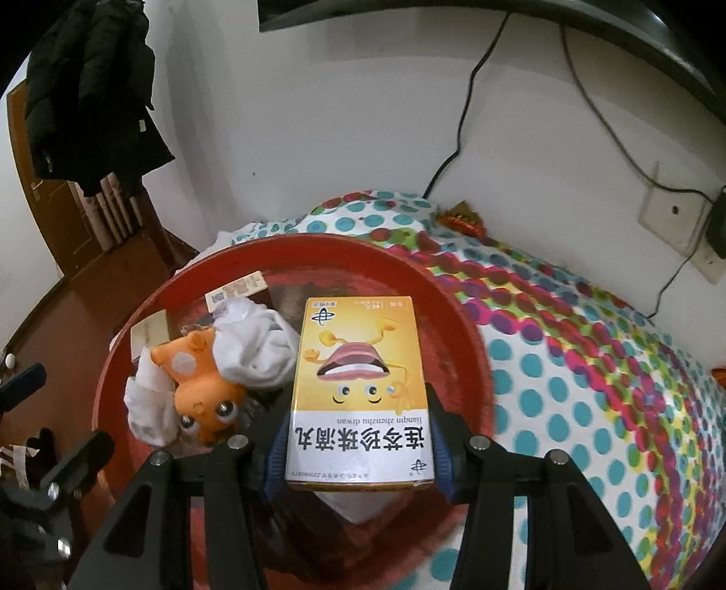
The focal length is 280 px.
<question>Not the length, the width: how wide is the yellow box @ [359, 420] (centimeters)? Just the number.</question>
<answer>5.0</answer>
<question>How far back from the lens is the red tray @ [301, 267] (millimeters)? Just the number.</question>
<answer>305</answer>
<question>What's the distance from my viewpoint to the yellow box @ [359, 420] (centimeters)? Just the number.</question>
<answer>9.4</answer>
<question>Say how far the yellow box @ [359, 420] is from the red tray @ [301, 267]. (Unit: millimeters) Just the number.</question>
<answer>238</answer>
